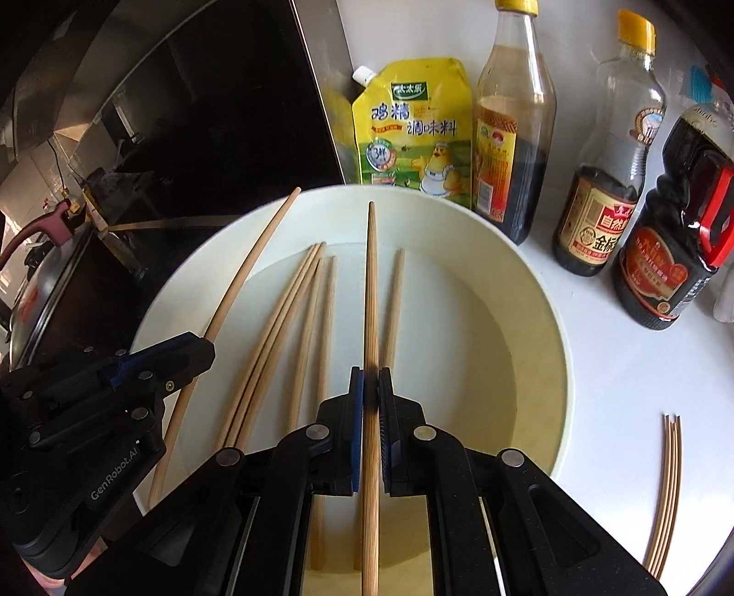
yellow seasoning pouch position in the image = x=413, y=129
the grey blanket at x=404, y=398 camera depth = Can't see any grey blanket.
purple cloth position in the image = Not found.
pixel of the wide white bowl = x=542, y=317
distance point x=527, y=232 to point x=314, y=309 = 22 centimeters.
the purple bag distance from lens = No purple bag in view.
